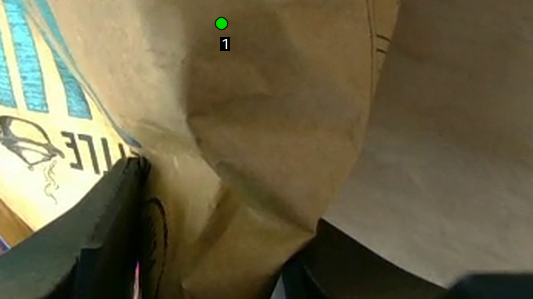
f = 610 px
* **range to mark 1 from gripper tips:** 6 centimeters
